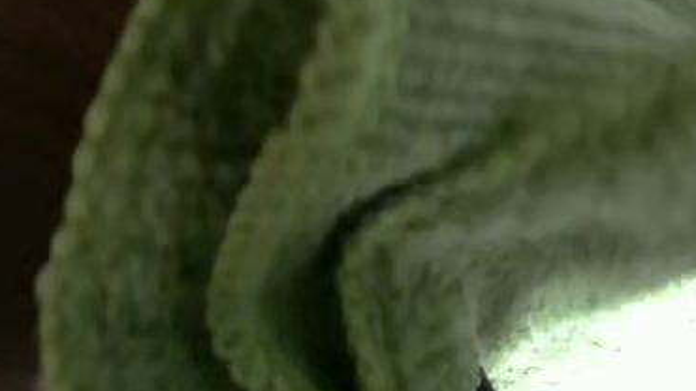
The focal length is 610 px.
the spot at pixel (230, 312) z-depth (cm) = 6.7
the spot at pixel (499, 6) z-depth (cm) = 5.9
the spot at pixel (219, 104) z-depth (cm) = 6.1
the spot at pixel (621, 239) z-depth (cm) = 8.4
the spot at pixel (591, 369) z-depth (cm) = 11.0
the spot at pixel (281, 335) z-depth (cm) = 6.8
